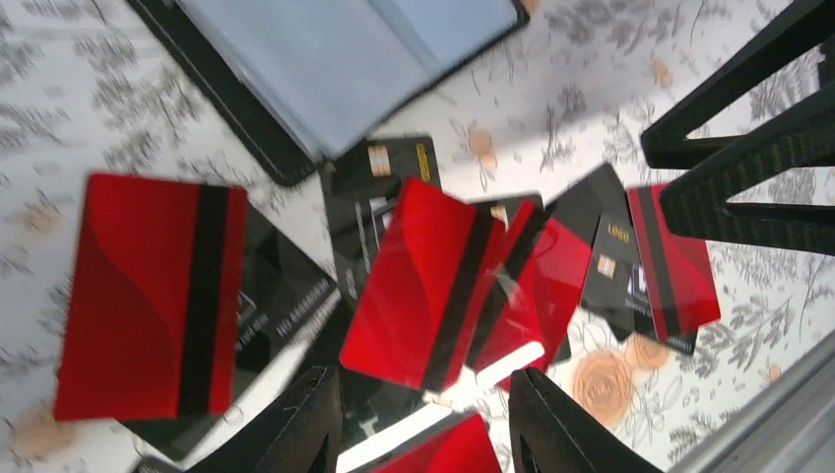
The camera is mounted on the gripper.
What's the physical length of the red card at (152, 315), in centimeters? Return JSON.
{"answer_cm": 8.5}

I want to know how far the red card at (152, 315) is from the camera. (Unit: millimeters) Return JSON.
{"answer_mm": 152}

